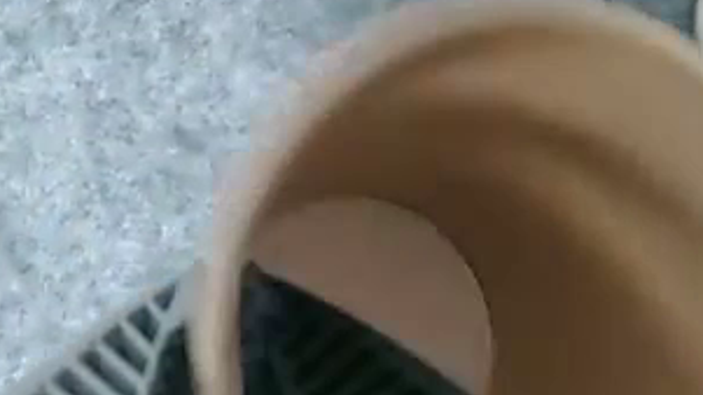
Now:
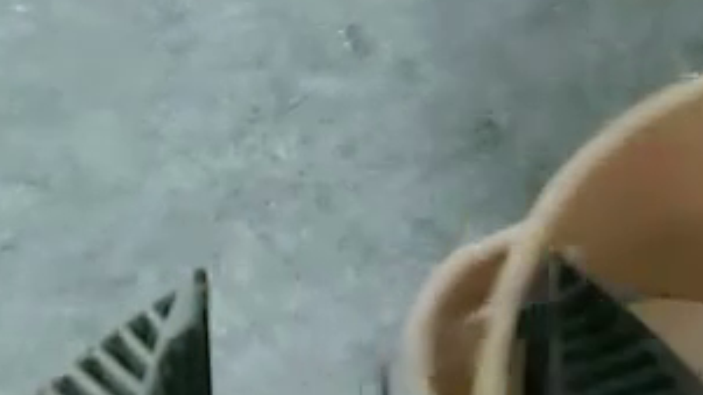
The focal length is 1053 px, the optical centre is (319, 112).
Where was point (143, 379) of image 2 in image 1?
on the gripper
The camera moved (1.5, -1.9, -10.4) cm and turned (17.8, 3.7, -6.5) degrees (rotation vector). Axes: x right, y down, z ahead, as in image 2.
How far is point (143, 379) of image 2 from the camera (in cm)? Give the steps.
Same point in image 1: it moves with the camera, so can't triangulate
Estimated depth ≈ 10.6 cm
